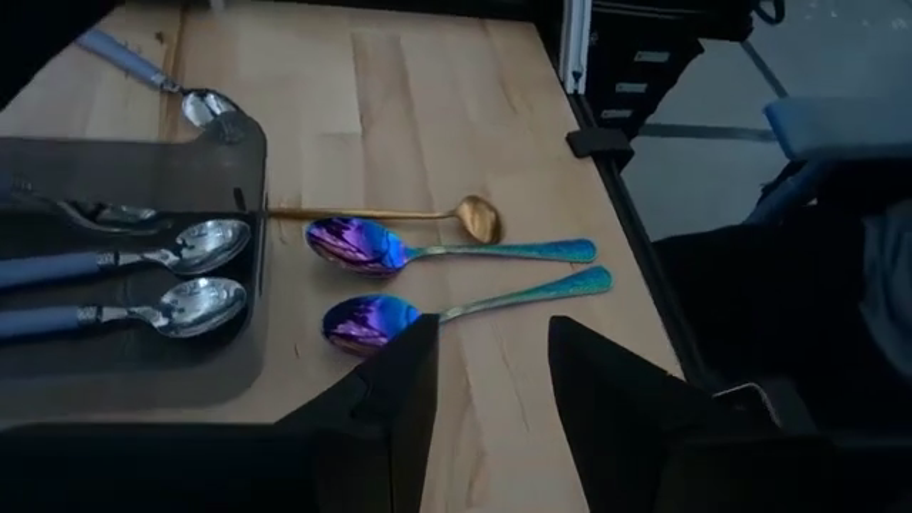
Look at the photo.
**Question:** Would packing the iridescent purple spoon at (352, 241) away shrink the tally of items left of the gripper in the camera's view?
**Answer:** yes

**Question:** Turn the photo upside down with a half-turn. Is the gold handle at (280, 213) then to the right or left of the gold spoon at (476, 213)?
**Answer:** right

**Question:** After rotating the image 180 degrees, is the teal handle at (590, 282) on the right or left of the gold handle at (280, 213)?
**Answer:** left

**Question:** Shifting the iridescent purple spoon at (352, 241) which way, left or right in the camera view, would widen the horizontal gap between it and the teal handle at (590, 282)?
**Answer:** left

